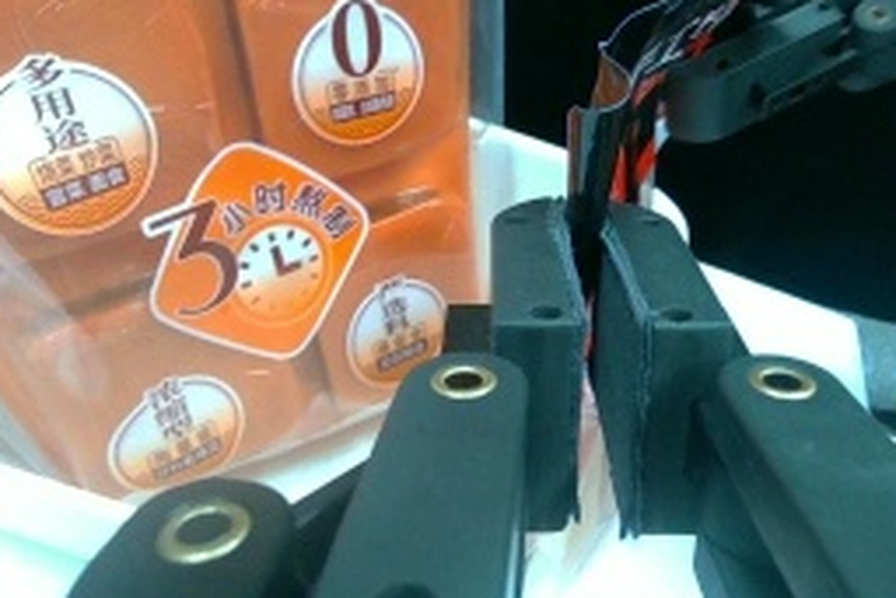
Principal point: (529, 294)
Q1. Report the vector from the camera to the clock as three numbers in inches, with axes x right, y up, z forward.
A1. (-2.5, 0.3, 7.8)

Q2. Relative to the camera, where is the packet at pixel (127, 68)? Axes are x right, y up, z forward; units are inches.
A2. (-3.3, 1.8, 6.2)

